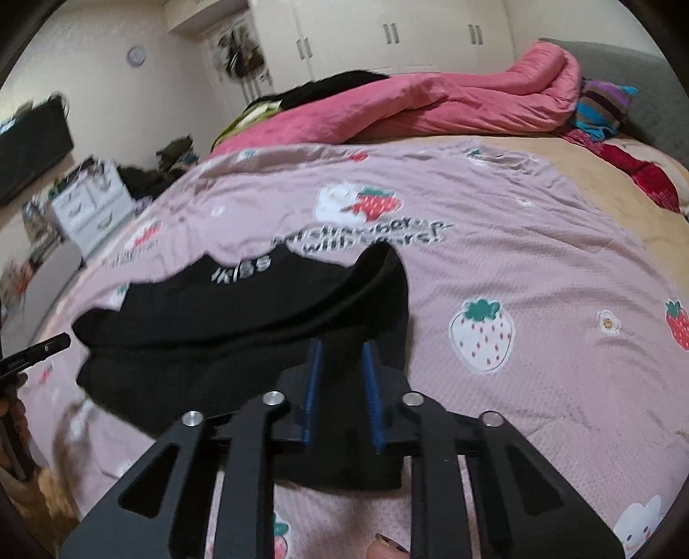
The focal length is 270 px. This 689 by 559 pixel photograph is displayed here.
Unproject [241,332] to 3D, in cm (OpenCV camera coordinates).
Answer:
(-9.9, 4.9, 24.4)

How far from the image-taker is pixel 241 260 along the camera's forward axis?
14.02 inches

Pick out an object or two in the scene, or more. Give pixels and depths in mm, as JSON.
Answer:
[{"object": "crumpled pink quilt", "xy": [431, 108], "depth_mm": 709}, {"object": "black garment", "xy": [241, 318], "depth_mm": 262}, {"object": "bedcover", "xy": [517, 258], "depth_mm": 247}]

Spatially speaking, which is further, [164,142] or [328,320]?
[164,142]

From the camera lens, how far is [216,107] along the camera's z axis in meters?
2.519

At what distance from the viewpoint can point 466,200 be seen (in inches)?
14.17

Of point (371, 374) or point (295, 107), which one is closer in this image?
point (371, 374)

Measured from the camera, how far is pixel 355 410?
0.170m

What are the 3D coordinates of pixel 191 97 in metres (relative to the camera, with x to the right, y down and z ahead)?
(-1.709, -2.106, 2.072)

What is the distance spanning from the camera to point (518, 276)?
0.756ft

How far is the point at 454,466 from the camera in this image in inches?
1.88

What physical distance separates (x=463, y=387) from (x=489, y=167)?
0.467m

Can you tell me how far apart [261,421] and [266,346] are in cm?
16.5

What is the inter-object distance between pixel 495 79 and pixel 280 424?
1.296 meters

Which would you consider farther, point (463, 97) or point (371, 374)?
point (463, 97)

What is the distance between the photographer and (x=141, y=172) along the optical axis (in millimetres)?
1386

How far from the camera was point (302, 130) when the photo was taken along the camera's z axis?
0.668 metres

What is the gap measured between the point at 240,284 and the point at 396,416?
28.0 cm
